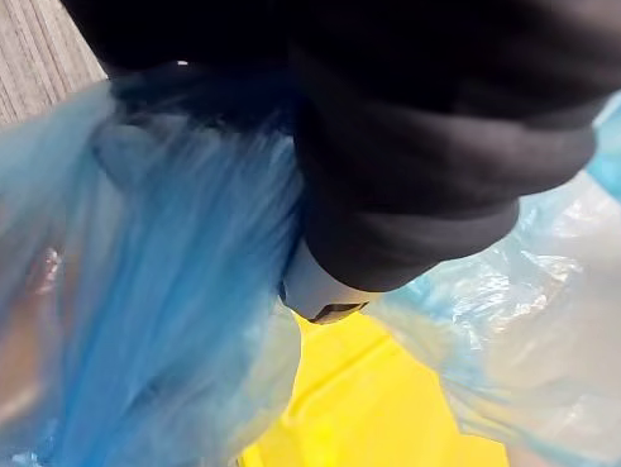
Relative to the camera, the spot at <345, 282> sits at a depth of 0.08 meters.
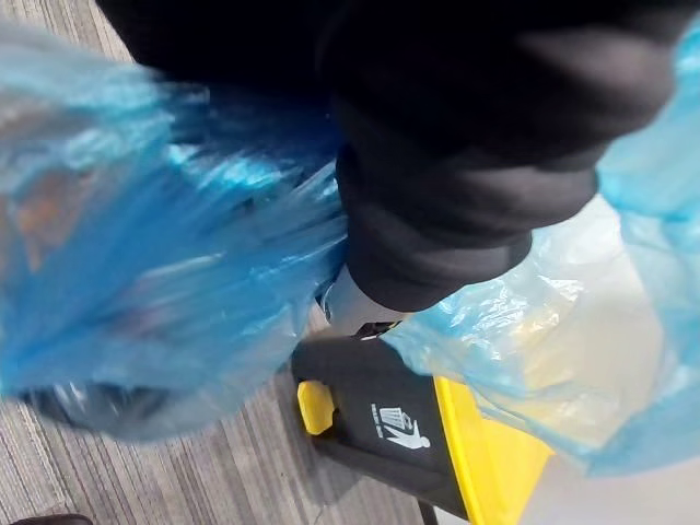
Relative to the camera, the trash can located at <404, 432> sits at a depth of 0.59 meters.
